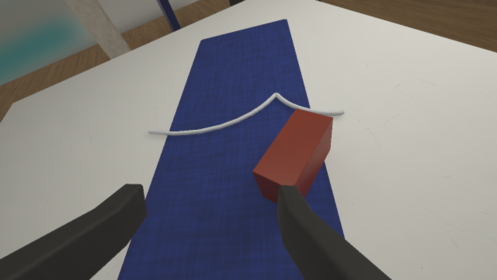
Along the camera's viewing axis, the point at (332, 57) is 15 inches out.
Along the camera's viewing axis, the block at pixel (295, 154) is 8 inches out.
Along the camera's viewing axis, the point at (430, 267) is 6 inches out.
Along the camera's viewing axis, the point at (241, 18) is 23 inches out.
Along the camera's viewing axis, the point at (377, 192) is 8 inches out.
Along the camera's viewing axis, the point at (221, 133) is 12 inches out.
